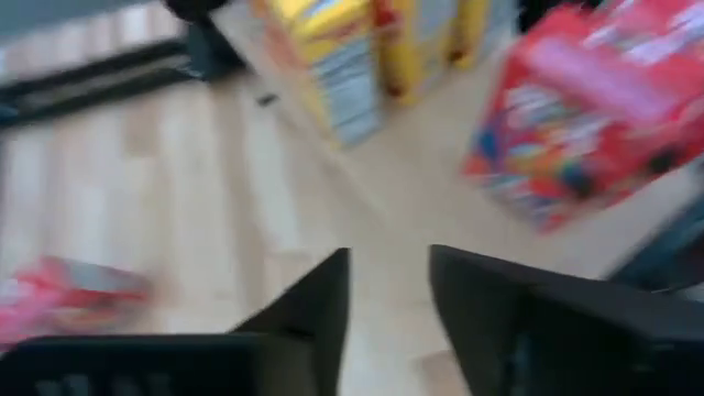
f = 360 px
1. gripper pushed 110 mm where it points... still short of the red cereal box near x=590, y=128? (yes/no)
No.
2. Is the yellow box near x=414, y=21 sitting left or right of the fingertips?
Right.
3. In the wrist cam view, is the yellow box near x=414, y=21 up or down from where the gripper points, and by how much?
85 mm up.
4. is it lined up with the red cereal box near x=590, y=128 within 45 mm or not
(yes/no)
No.
5. How far away along the pointing direction is the yellow box near x=414, y=21 from the gripper fingertips?
145 mm.
